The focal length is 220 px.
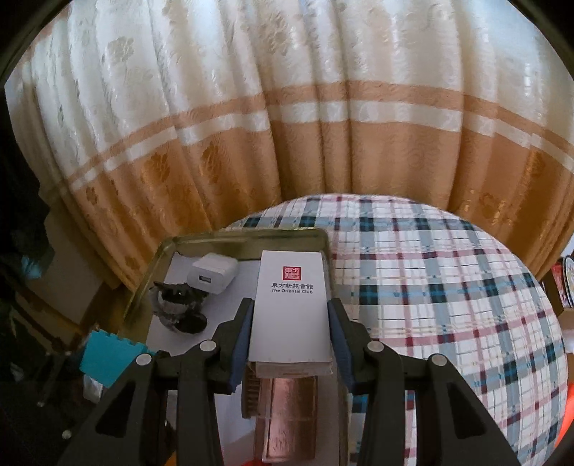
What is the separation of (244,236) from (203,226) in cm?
42.7

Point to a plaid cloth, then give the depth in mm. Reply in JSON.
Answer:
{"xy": [448, 305], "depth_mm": 186}

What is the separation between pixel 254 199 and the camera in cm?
52.6

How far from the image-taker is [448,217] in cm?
26.8

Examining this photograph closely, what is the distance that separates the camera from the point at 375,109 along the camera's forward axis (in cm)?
26.2

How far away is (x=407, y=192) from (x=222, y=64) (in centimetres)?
43.3

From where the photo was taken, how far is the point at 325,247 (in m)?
0.220

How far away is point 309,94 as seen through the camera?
28.2 centimetres

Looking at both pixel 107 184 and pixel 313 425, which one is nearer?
pixel 313 425

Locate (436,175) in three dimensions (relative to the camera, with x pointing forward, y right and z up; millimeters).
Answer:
(286, 239, 116)

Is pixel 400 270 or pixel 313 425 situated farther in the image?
pixel 400 270

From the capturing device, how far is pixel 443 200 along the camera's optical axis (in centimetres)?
30.8

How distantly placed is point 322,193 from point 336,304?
0.325m

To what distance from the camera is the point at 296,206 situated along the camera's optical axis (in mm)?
332

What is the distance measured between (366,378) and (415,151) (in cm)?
35.2

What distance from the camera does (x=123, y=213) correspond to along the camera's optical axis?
62.2 centimetres

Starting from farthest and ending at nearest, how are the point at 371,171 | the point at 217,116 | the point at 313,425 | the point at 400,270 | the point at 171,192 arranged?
the point at 171,192 → the point at 217,116 → the point at 371,171 → the point at 400,270 → the point at 313,425

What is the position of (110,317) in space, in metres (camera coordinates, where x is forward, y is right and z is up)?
(0.901, -1.021, -0.404)
